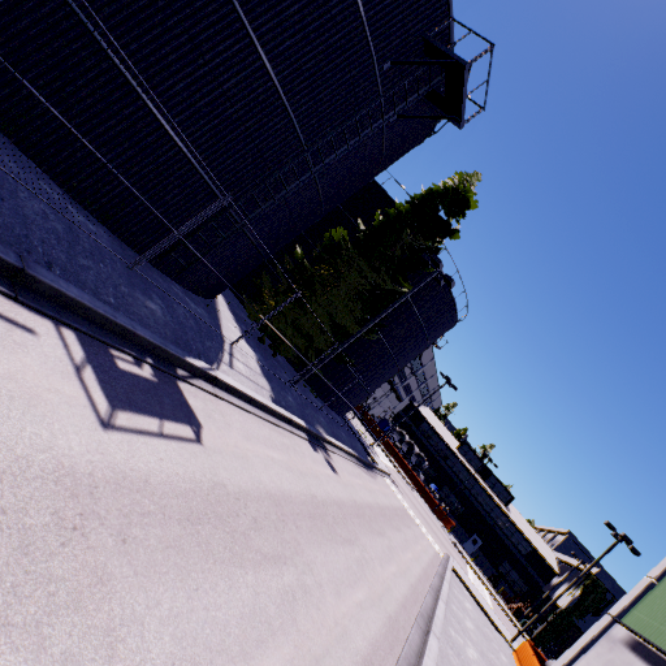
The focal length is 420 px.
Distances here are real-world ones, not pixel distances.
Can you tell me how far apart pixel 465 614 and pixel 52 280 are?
23.7 metres

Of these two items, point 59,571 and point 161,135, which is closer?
point 59,571

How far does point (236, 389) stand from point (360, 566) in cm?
557

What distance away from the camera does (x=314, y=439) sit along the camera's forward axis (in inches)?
671

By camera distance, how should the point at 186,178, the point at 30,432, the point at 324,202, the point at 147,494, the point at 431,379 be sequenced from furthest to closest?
the point at 431,379, the point at 324,202, the point at 186,178, the point at 147,494, the point at 30,432

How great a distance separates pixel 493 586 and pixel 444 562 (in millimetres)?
33943

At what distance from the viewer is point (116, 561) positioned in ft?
13.7

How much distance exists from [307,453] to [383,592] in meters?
4.98

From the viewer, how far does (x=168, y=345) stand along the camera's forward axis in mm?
8808

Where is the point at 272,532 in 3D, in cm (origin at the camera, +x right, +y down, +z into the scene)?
(-105, 356, 762)

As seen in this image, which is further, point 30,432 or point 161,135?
point 161,135

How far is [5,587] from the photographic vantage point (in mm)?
3169

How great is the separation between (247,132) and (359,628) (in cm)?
1229

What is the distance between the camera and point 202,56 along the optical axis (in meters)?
10.3

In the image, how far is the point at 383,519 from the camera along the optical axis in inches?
725

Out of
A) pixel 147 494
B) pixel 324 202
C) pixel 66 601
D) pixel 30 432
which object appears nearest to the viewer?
pixel 66 601

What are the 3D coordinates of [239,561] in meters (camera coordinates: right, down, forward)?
(-1.28, 3.20, 6.04)

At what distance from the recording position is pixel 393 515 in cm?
2197

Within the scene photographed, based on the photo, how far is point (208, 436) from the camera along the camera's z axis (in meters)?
8.16

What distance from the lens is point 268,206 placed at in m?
13.8

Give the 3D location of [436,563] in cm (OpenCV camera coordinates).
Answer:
(593, 1305, 2349)

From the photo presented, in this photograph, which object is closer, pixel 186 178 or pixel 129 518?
pixel 129 518

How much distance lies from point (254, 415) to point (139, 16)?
32.8 ft
